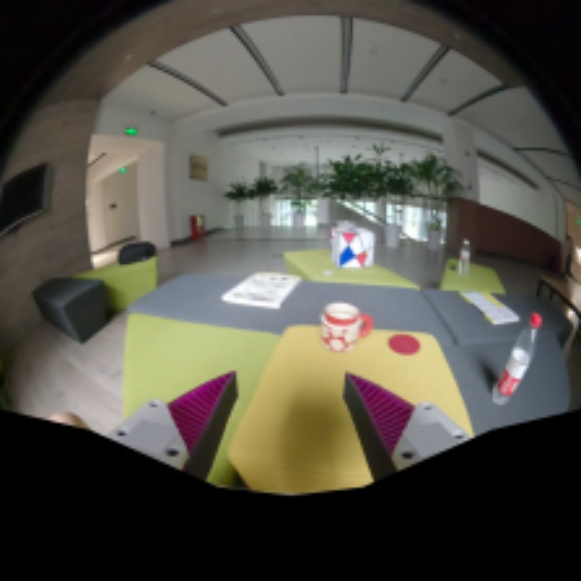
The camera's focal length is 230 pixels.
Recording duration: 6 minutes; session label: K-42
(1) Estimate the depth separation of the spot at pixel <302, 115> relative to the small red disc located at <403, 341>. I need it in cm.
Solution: ~357.0 centimetres.
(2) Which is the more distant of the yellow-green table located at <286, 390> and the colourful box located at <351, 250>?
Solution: The colourful box.
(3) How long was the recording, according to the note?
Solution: The recording lasted 6 minutes.
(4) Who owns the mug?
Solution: Can't tell from the photo.
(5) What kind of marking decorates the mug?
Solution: The mug has a red and white pattern on it.
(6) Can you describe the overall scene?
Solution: This is a spacious indoor lounge or lobby with grey, green and yellow block-like furniture, and a gripper reaching in from the bottom of the view. A mug, bottles, papers and a colourful box rest on the surfaces. Tall green plants stand in the background.
